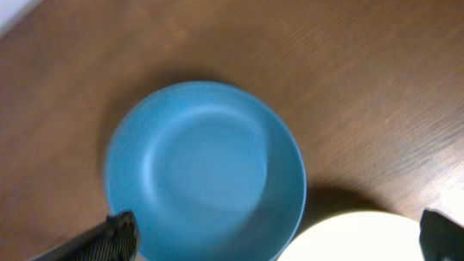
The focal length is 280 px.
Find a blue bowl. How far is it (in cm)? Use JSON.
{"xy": [205, 167], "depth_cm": 32.1}
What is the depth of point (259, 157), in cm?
31.5
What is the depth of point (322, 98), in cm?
31.0
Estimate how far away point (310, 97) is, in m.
0.311
